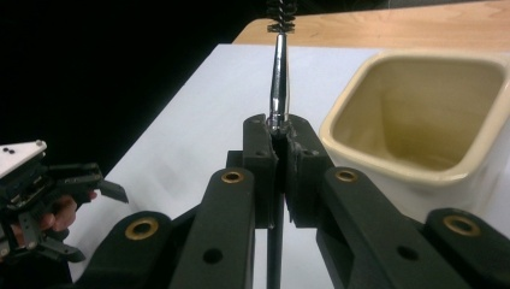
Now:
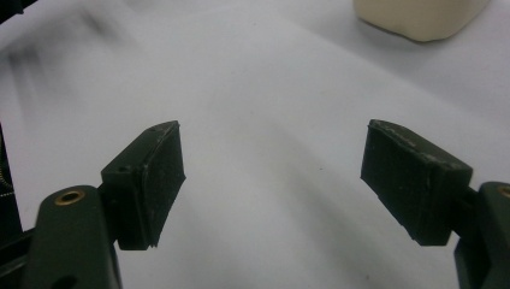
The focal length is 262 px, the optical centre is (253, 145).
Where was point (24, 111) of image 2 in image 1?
out of view
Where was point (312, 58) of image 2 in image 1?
hidden
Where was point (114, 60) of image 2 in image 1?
hidden
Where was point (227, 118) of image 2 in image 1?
out of view
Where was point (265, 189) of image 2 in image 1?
out of view
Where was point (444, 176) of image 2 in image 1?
on the gripper
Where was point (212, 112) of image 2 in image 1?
out of view
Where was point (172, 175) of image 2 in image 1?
on the gripper
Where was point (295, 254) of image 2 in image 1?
out of view
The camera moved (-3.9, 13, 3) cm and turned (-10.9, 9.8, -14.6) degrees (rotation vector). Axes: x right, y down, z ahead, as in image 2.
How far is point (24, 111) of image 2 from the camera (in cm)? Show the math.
Same point in image 1: out of view, so can't triangulate
Depth ≈ 28.5 cm
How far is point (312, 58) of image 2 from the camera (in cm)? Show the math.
Same point in image 1: hidden, so can't triangulate
Depth ≈ 20.9 cm
